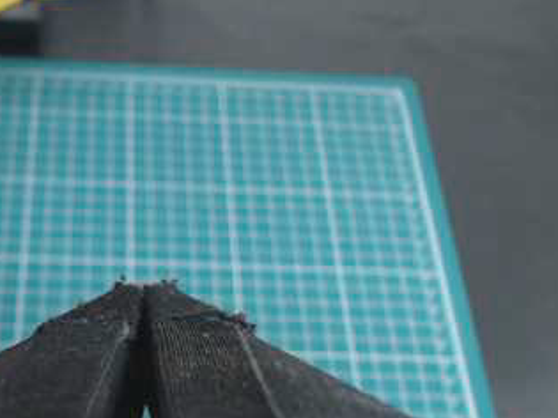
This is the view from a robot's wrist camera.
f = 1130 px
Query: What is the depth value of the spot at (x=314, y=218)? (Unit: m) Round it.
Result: about 0.56 m
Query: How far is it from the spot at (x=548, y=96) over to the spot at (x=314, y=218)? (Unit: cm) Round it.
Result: about 18 cm
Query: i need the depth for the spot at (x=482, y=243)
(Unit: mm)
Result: about 568 mm
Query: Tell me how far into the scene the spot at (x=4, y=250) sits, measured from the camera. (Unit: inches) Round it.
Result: about 20 in
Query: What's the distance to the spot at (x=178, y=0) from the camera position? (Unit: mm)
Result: about 657 mm
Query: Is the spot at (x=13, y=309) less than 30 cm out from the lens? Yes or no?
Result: no
